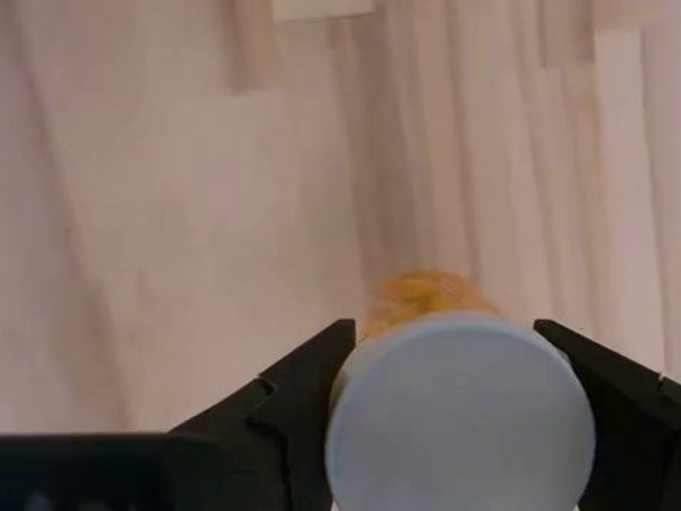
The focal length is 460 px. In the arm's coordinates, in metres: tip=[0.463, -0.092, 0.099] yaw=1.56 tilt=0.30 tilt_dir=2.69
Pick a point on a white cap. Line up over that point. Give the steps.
White cap: pixel (456, 416)
Where the gripper would land: (451, 337)
Error right in the image ≈ -0.007 m
Error up in the image ≈ -0.003 m
Image right, in the arm's axes = (cos(yaw), sin(yaw)) = (cos(1.56), sin(1.56)) = (0.011, 1.000)
Image up, in the arm's axes = (-sin(yaw), cos(yaw)) = (-1.000, 0.011)
Move = error right * image right + error up * image up = -0.007 * (0.011, 1.000) + (-0.003) * (-1.000, 0.011) = (0.003, -0.007) m
Target = tip + move = (0.463, -0.092) + (0.003, -0.007) = (0.466, -0.099) m
Length of the move = sqrt(0.003^2 + (-0.007)^2) = 0.008 m
Lined up before moving (within 0.02 m)? 0.008 < 0.02, so yes
